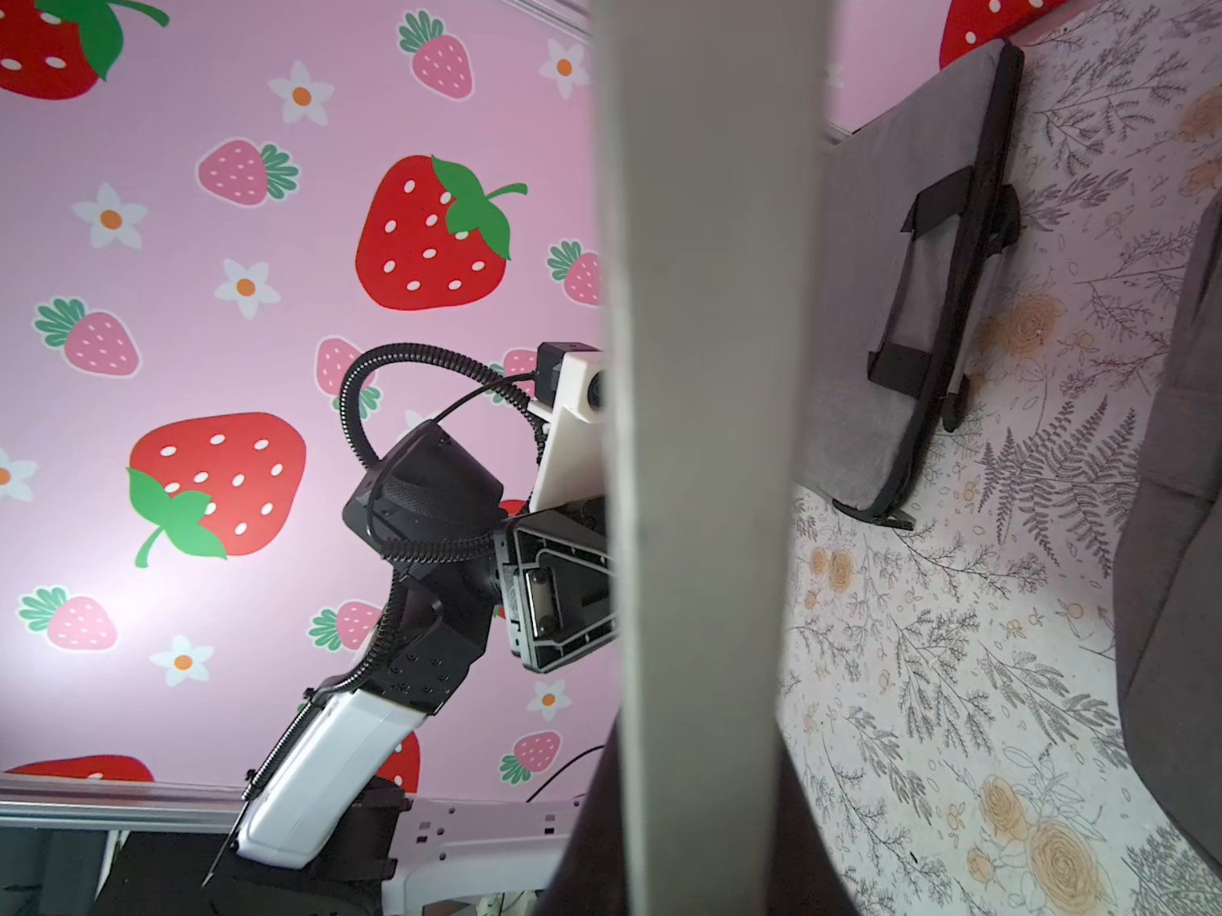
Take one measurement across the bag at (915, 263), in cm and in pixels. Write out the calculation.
Real size ≈ 39.6 cm
Edge pixels: (894, 525), (931, 79)
Size in the image = √((931 − 894)² + (525 − 79)²) = 448 px
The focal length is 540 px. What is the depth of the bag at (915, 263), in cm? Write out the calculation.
Distance from the camera = focal length × real size / size in the image = 540 × 39.6 / 448 = 47.7 cm
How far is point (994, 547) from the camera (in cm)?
38.0
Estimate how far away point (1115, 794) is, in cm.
28.0
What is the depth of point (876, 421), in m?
0.485
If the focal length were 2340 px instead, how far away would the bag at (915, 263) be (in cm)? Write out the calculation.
Distance from the camera = focal length × real size / size in the image = 2340 × 39.6 / 448 = 206.8 cm
